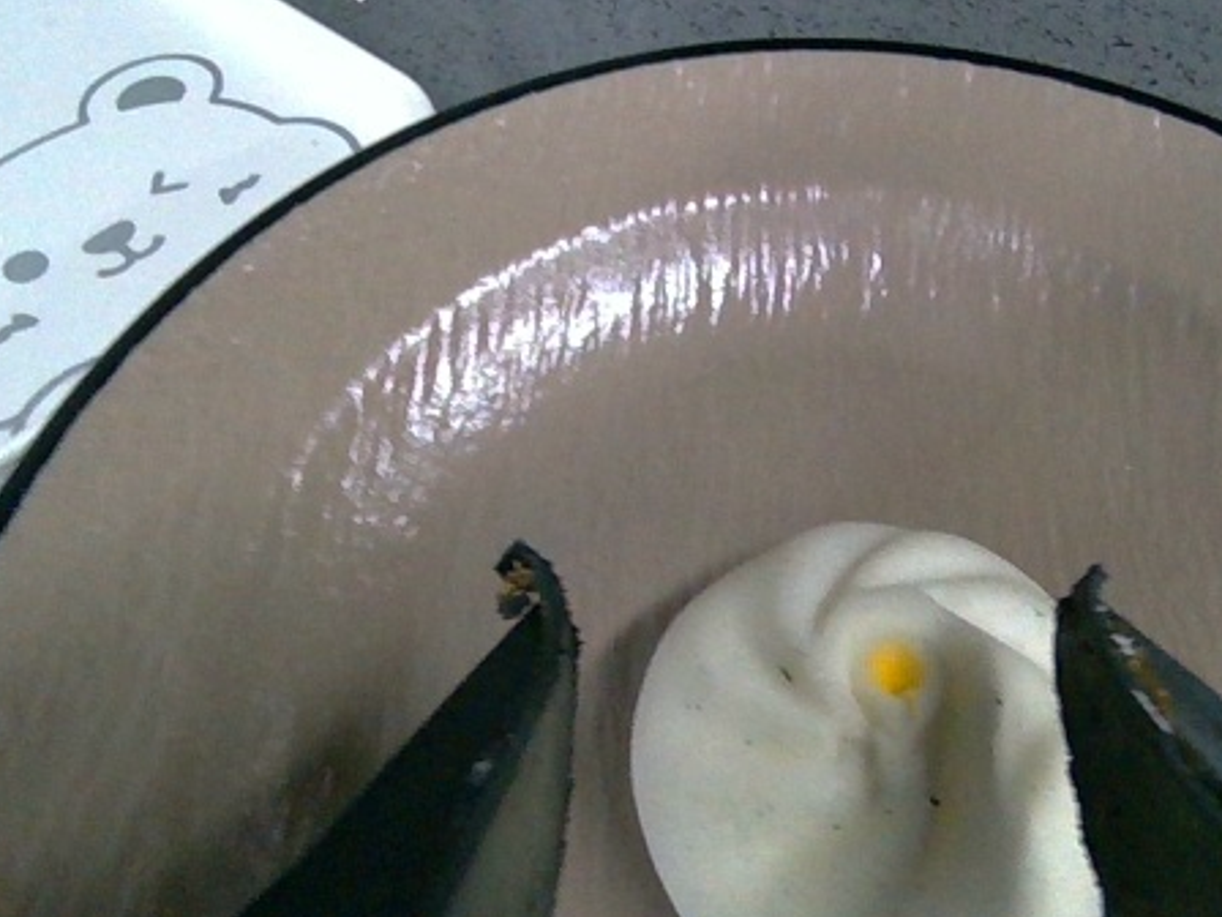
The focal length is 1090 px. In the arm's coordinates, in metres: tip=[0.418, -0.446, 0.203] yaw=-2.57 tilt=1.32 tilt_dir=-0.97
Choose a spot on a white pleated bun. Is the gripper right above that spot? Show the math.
White pleated bun: at (871, 781)
Spot straight below the gripper: (802, 721)
Gap right in the image ≈ 0.006 m
Gap up in the image ≈ -0.007 m
Image right, in the arm's axes = (cos(yaw), sin(yaw)) = (cos(-2.57), sin(-2.57)) = (-0.841, -0.541)
Image up, in the arm's axes = (-sin(yaw), cos(yaw)) = (0.541, -0.841)
Move = gap right · image right + gap up · image up = 0.006 · (-0.841, -0.541) + (-0.007) · (0.541, -0.841) = (-0.009, 0.003) m
Goal = tip + move = (0.418, -0.446) + (-0.009, 0.003) = (0.409, -0.443) m
Distance to move = √((-0.009)² + 0.003²) = 0.009 m
Lined up (within 0.02 m)? 0.009 < 0.02, so yes
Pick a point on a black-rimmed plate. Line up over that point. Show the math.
Black-rimmed plate: at (926, 337)
Spot straight below the gripper: (802, 721)
Gap right in the image ≈ 0.026 m
Gap up in the image ≈ 0.082 m
Image right, in the arm's axes = (cos(yaw), sin(yaw)) = (cos(-2.57), sin(-2.57)) = (-0.841, -0.541)
Image up, in the arm's axes = (-sin(yaw), cos(yaw)) = (0.541, -0.841)
Move = gap right · image right + gap up · image up = 0.026 · (-0.841, -0.541) + 0.082 · (0.541, -0.841) = (0.022, -0.083) m
Goal = tip + move = (0.418, -0.446) + (0.022, -0.083) = (0.440, -0.529) m
Distance to move = √(0.022² + (-0.083)²) = 0.086 m
Lined up to begin with (within 0.02 m)? 0.086 ≥ 0.02, so no
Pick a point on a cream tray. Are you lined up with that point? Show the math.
Cream tray: at (25, 197)
Spot straight below the gripper: (802, 721)
Gap right in the image ≈ -0.177 m
Gap up in the image ≈ 0.160 m
Image right, in the arm's axes = (cos(yaw), sin(yaw)) = (cos(-2.57), sin(-2.57)) = (-0.841, -0.541)
Image up, in the arm's axes = (-sin(yaw), cos(yaw)) = (0.541, -0.841)
Move = gap right · image right + gap up · image up = -0.177 · (-0.841, -0.541) + 0.160 · (0.541, -0.841) = (0.235, -0.039) m
Goal = tip + move = (0.418, -0.446) + (0.235, -0.039) = (0.653, -0.485) m
Distance to move = √(0.235² + (-0.039)²) = 0.238 m
Lined up (within 0.02 m)? 0.238 ≥ 0.02, so no
